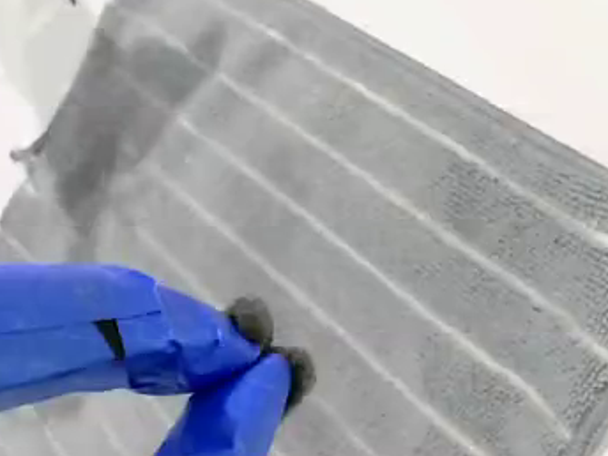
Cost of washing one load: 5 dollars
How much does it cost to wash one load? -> Washing one load costs 5 dollars.
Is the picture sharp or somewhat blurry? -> Somewhat blurry.
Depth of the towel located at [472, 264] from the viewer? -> 24.7 cm
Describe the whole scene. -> A grey fabric with pale stripes lies at an angle on a white surface. Blue gripper fingers with dark rounded tips reach in from the lower left over the fabric. A darker patch shows on the fabric toward the upper left.
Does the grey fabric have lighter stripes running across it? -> Yes, it does.
